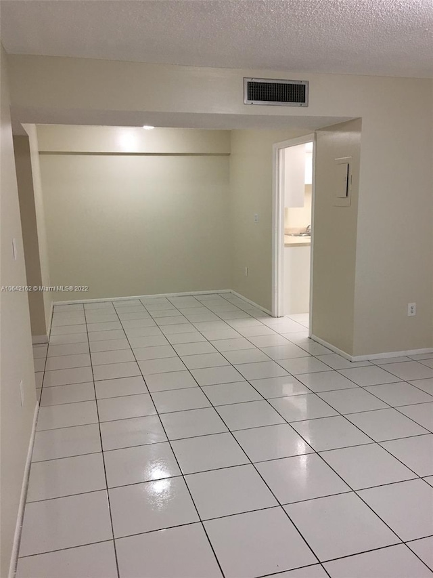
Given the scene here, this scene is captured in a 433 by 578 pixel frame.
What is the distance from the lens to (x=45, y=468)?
2.41 m

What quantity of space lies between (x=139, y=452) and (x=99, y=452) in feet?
0.74

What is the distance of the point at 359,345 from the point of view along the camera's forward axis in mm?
3875

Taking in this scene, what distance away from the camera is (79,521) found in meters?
2.01

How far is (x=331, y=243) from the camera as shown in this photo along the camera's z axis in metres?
4.04

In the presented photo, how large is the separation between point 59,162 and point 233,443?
14.9 ft

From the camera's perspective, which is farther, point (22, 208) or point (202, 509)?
point (22, 208)

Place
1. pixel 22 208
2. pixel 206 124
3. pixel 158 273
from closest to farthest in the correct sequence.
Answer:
pixel 206 124 → pixel 22 208 → pixel 158 273

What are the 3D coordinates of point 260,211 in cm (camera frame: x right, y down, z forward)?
(53, -92, 545)

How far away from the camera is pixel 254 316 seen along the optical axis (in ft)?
17.7

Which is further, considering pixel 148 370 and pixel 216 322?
pixel 216 322

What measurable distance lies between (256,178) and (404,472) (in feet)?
12.9

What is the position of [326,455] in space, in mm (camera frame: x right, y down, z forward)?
(598, 901, 2500)

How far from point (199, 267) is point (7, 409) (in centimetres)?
477

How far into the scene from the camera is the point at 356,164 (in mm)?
3631

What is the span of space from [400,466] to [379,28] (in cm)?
233

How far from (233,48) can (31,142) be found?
261cm

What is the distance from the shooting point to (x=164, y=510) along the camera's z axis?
2072 millimetres

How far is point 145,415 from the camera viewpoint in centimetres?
299

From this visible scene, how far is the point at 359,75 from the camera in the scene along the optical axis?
137 inches

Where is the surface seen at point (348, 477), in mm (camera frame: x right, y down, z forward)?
(660, 939, 2295)

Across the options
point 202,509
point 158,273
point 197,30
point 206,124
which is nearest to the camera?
point 202,509
